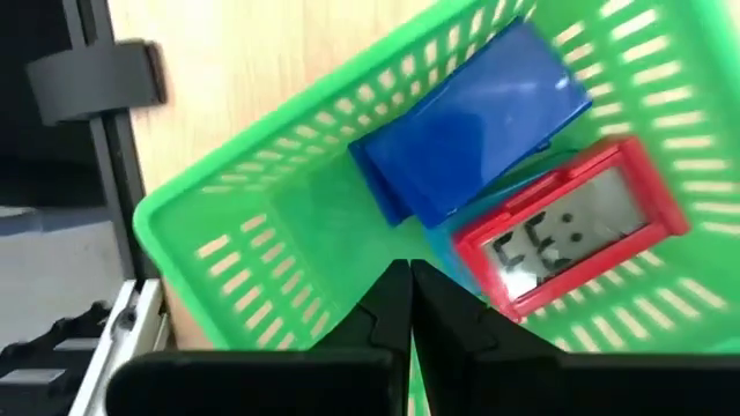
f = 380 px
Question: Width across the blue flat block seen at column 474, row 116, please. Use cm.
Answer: 3.3 cm.

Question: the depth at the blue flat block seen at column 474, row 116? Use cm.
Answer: 11.2 cm.

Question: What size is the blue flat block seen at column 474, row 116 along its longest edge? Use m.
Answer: 0.069 m.

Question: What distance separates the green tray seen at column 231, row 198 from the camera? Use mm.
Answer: 133 mm.

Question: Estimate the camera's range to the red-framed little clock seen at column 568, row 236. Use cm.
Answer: 11.3 cm.

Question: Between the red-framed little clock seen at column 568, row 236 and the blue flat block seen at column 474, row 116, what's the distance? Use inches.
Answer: 1.8 in.

